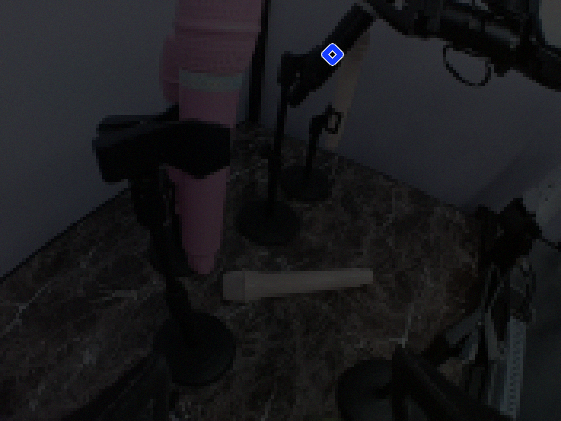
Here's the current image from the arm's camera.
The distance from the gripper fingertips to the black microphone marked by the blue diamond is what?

36.2 centimetres

